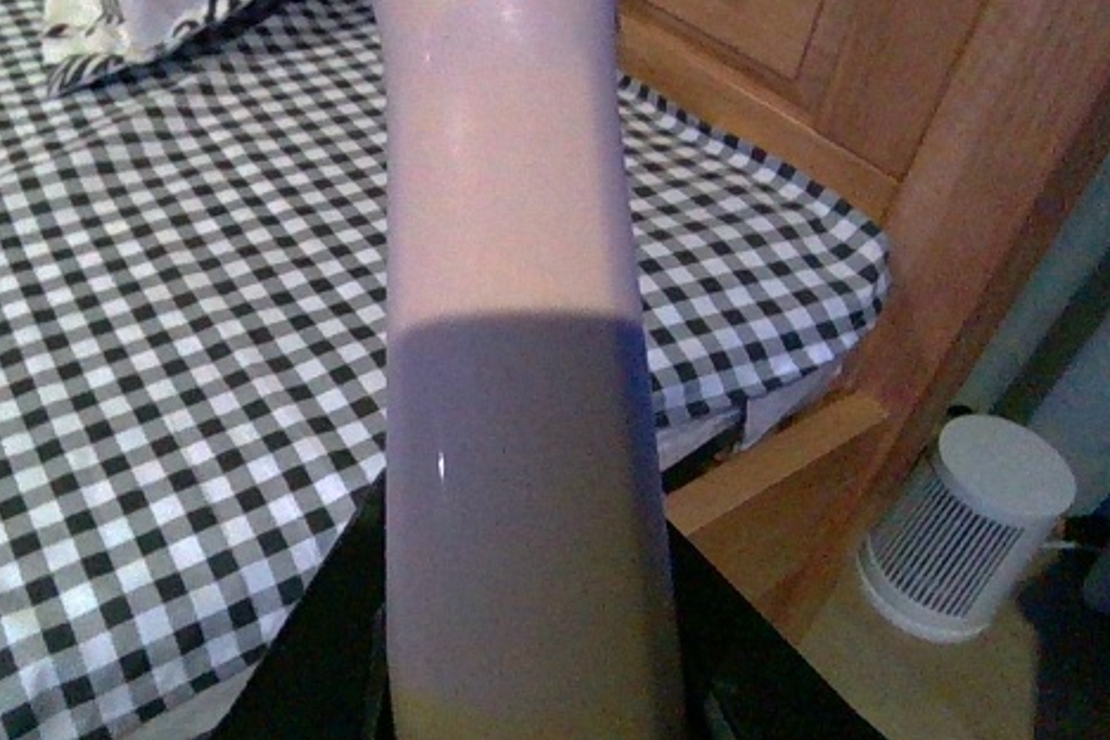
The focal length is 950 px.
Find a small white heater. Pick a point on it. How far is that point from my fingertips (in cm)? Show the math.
Where the fingertips would meet: pixel (492, 503), depth ≈ 10.0 cm
Small white heater: pixel (961, 520), depth ≈ 92.0 cm
Ahead = object depth − fingertip depth = 92.0 − 10.0 = 82.0 cm
Right of the fingertips ≈ 52.6 cm
Down from the fingertips ≈ 20.3 cm
Total distance = √(ahead² + right² + down²) = √(82.0² + 52.6² + 20.3²) = 99.5 cm
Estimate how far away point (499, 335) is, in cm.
7.8
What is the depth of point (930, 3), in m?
0.484
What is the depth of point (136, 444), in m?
0.400
